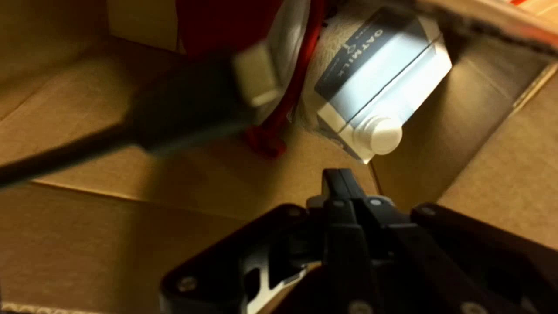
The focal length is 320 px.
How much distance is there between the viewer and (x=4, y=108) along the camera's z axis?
0.232 m

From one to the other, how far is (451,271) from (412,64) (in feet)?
0.533

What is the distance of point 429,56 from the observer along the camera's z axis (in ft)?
0.693

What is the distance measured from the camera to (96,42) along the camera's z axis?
1.131 ft

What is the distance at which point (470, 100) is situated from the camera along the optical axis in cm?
20.3

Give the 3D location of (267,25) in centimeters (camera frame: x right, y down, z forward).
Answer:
(-0.9, -9.3, 22.6)

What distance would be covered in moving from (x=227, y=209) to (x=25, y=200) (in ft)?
0.387

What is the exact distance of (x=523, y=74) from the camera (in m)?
0.170

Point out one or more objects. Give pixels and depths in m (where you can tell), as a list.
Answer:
- cardboard wall [454,126]: 0.212 m
- plug [187,105]

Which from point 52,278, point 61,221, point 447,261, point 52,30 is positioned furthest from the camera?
point 52,30

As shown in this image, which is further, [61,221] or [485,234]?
[61,221]

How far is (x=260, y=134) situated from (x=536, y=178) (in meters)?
0.204

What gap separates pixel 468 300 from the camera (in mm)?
71

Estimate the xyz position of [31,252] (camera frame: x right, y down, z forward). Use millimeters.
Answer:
(-123, 46, 157)

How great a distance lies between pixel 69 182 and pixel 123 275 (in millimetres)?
81

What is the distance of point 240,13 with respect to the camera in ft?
0.792

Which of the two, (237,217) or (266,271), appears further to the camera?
(237,217)

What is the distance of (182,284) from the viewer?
0.086 meters
